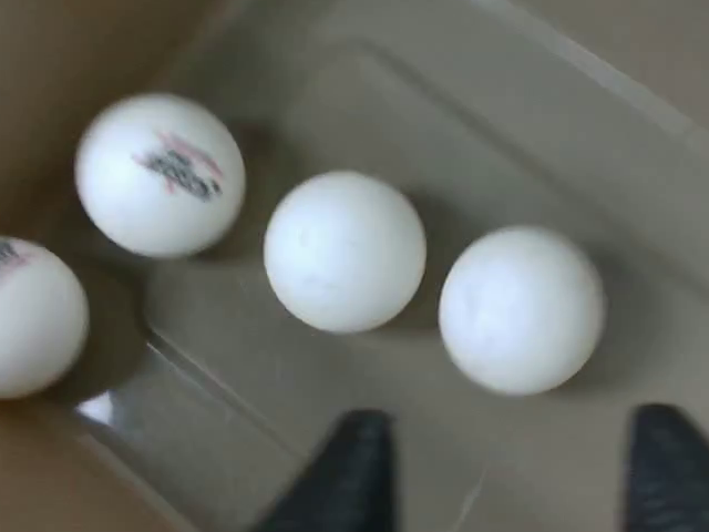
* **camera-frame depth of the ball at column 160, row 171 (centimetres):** 24.0
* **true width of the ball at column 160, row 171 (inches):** 1.6
